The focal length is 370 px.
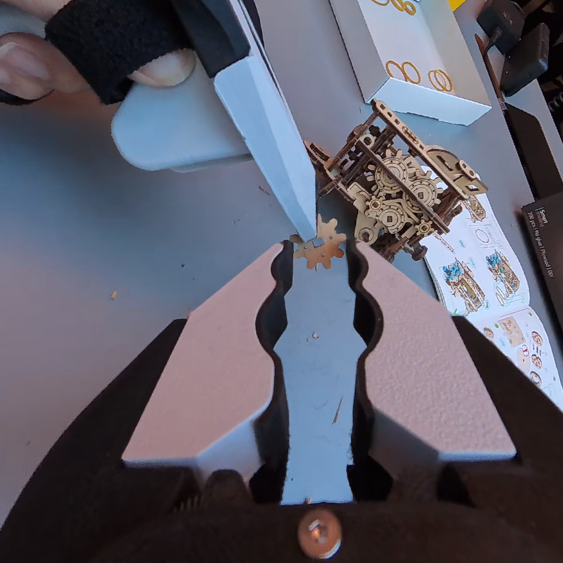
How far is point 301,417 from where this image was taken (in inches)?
8.28

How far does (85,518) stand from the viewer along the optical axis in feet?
0.197

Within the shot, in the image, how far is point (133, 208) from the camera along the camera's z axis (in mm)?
204

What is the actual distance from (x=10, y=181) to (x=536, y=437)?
0.218 m

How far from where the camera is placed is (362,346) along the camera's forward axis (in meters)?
0.246

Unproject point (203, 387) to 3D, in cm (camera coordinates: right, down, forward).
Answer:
(-1.5, 2.2, 7.9)

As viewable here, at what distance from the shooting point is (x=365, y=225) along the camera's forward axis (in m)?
0.243

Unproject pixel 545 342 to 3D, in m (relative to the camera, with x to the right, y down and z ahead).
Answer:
(0.261, 0.060, 0.337)

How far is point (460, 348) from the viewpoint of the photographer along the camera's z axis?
0.081 meters

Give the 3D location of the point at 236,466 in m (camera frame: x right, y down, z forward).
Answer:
(-0.008, 0.034, 0.071)

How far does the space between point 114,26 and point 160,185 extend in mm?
110

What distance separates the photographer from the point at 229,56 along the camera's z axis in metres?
0.108

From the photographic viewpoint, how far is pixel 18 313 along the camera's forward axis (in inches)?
6.67

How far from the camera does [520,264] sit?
373 millimetres
